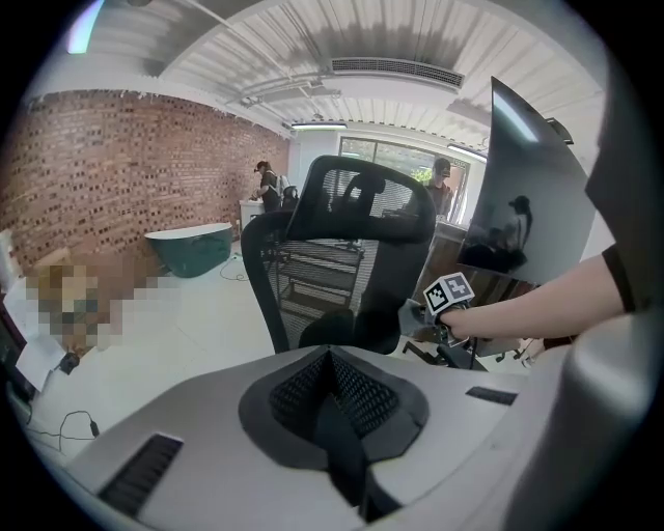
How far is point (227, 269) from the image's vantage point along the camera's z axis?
192.9 cm

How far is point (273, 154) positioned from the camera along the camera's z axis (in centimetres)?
308.1

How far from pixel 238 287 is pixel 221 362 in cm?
92.4

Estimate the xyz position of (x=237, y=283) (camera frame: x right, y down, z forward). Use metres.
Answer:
(-1.154, 0.227, 1.696)

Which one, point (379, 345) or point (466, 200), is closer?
point (379, 345)

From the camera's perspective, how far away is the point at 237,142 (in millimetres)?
2118

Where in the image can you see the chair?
(342, 240)

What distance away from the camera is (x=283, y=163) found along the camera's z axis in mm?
3539

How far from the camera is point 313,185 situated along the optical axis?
22.9cm

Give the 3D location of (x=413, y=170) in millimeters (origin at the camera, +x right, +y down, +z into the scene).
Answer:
(1952, -2308, 3248)

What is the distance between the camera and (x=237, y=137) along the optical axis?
81.30 inches

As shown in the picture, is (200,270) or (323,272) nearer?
(323,272)

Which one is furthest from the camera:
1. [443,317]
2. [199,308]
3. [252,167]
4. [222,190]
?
[252,167]

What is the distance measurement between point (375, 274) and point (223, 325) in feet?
4.624

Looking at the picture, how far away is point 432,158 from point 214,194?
466.7 cm

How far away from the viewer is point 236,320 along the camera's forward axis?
4.043ft

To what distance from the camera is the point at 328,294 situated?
1.227 ft

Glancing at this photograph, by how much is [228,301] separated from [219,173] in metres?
2.166
